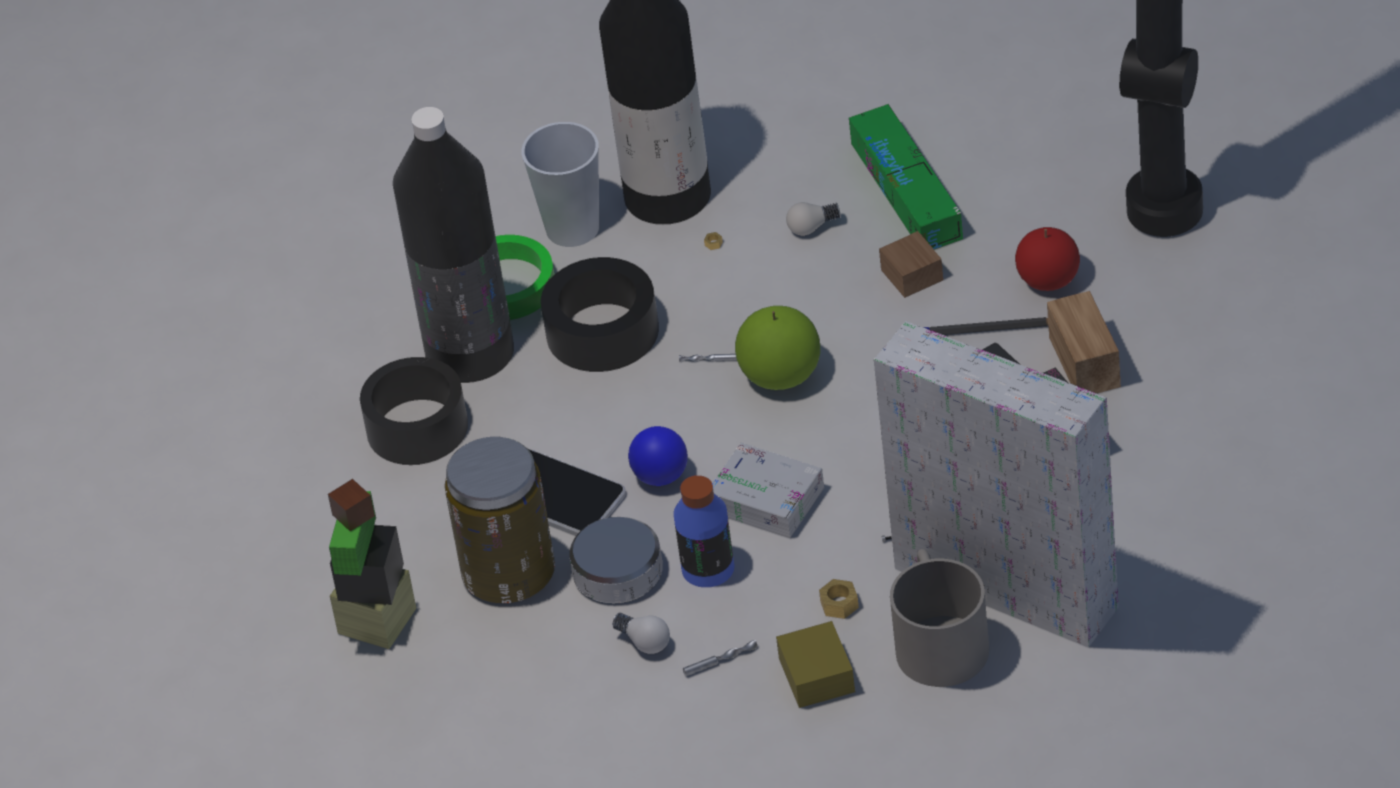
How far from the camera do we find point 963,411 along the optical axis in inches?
179.67

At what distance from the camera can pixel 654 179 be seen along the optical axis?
5097mm

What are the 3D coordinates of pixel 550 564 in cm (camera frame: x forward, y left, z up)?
(480.1, 14.0, -15.9)

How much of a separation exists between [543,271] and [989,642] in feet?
2.15

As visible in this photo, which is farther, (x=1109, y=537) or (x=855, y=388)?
(x=855, y=388)

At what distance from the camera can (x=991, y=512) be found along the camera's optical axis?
4.64 m

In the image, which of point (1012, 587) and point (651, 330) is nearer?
point (1012, 587)

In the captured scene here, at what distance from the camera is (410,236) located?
4888 millimetres

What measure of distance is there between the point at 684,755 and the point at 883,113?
82.3 centimetres

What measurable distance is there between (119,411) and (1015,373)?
97.1 centimetres

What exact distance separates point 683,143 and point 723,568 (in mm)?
504

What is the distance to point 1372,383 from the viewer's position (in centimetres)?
489.3

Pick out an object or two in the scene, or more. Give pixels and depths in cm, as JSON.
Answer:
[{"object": "block", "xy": [1083, 343], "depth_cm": 489.6}, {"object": "bottle", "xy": [452, 252], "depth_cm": 488.6}]

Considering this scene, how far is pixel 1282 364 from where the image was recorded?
4.92 metres

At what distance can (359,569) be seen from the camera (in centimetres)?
469.2

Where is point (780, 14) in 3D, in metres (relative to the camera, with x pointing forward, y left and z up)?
(5.346, -0.084, 0.395)

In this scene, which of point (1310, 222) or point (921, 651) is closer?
point (921, 651)

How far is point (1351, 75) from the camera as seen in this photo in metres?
5.20
